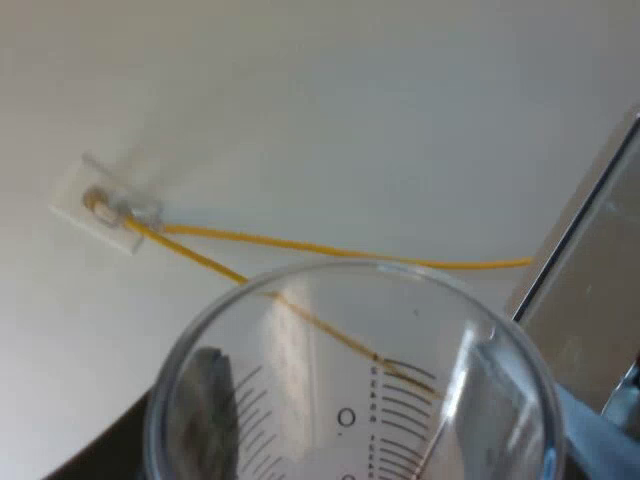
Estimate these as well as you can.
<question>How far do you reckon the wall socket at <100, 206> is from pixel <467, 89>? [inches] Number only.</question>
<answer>22</answer>
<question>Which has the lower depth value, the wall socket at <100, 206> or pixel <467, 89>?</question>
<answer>wall socket at <100, 206></answer>
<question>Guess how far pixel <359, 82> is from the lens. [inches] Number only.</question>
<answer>35</answer>
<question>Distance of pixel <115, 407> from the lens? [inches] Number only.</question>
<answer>35</answer>
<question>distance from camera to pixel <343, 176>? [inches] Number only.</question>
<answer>35</answer>
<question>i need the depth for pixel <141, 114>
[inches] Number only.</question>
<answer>33</answer>
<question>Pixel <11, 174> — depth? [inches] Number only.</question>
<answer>31</answer>
